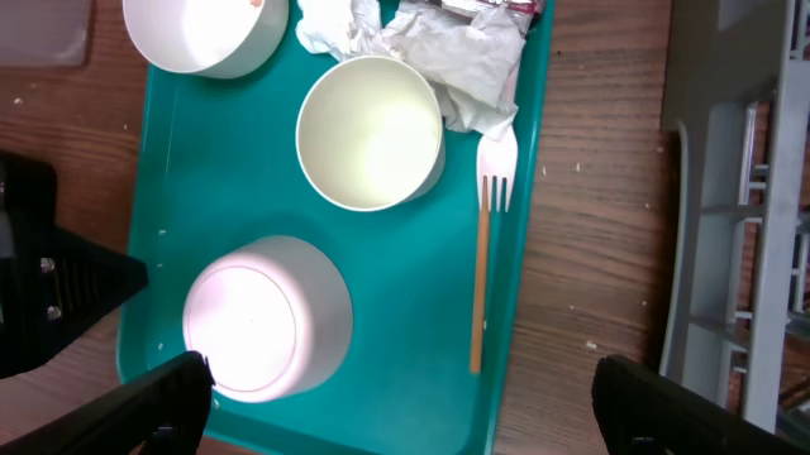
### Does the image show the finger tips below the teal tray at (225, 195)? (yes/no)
Yes

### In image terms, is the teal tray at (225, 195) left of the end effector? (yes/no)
Yes

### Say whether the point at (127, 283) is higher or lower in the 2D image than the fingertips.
Higher

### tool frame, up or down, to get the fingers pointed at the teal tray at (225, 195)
Down

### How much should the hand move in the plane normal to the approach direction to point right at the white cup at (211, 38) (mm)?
Left 151 millimeters and up 72 millimeters

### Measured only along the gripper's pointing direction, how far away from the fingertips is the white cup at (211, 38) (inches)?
Approximately 11.0 inches

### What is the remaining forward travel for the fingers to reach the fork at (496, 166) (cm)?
Approximately 17.8 centimeters

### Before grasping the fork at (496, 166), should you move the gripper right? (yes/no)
Yes

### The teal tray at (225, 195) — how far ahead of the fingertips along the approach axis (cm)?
Approximately 23.0 centimeters

